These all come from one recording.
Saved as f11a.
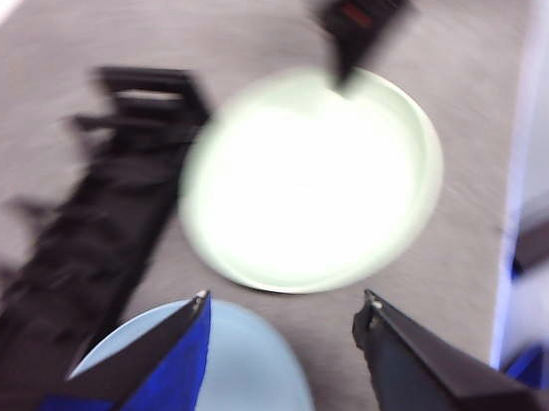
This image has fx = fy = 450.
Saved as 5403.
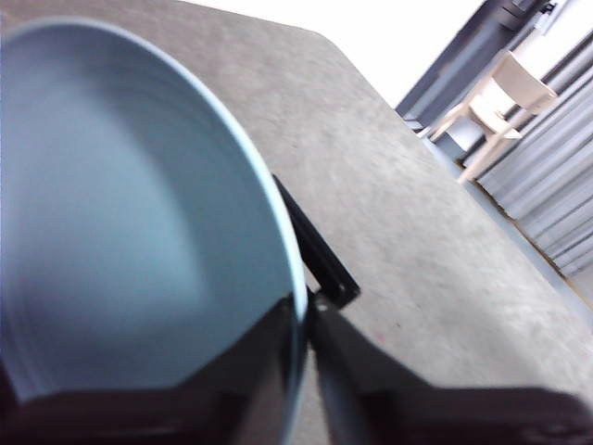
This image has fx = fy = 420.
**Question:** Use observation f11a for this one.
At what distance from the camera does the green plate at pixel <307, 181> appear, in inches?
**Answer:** 16.3 inches

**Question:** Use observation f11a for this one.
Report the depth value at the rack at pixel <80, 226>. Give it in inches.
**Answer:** 17.1 inches

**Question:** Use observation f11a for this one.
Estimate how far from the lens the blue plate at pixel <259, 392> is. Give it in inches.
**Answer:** 13.2 inches

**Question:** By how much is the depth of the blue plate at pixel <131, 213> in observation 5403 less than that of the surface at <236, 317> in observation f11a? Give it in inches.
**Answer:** 7.4 inches

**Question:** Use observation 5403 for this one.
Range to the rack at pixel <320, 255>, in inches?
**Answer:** 12.8 inches

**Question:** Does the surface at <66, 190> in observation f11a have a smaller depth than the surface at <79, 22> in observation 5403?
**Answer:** no

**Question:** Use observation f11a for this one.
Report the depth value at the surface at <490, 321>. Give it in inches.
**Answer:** 12.5 inches

